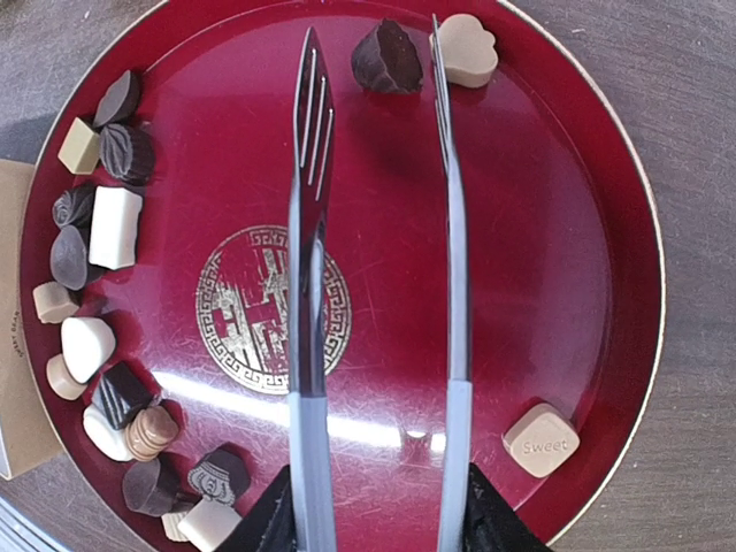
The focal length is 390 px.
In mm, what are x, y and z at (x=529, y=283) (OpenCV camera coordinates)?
(59, 4, 140)

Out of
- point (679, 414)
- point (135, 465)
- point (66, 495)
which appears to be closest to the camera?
point (679, 414)

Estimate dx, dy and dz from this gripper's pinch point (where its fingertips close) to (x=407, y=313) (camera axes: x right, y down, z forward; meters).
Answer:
(0.011, -0.039, 0.055)

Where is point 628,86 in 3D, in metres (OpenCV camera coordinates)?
(0.111, -0.081, 0.132)

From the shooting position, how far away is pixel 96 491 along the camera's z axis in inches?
5.97

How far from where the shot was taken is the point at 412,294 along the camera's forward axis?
146 mm

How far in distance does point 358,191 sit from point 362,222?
0.012 meters

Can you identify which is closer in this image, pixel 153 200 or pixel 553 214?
pixel 553 214

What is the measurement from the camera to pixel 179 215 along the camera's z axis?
0.520 feet

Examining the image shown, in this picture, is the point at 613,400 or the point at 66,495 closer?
the point at 613,400

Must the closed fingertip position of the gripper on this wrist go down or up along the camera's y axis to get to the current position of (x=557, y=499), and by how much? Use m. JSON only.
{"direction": "down", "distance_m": 0.040}

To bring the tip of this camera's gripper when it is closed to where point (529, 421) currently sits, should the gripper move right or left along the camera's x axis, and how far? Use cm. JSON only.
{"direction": "right", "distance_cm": 5.9}

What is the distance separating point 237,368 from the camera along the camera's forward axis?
0.519ft

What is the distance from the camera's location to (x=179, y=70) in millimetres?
155

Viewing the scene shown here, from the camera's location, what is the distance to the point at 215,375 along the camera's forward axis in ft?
0.526

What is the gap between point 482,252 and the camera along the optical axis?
0.466 feet

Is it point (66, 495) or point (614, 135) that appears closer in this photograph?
point (614, 135)

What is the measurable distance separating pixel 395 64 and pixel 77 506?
336 millimetres

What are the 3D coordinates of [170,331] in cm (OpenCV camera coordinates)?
(-9.4, 2.7, 16.2)

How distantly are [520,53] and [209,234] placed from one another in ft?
0.479

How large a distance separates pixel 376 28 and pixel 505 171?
0.234 feet

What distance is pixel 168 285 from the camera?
0.529 feet

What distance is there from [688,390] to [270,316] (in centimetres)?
19.2

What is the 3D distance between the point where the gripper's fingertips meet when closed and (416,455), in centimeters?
6.4

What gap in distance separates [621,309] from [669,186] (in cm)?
6.0

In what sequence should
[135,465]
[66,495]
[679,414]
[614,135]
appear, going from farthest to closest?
[66,495], [135,465], [679,414], [614,135]

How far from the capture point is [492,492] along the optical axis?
7.3 centimetres
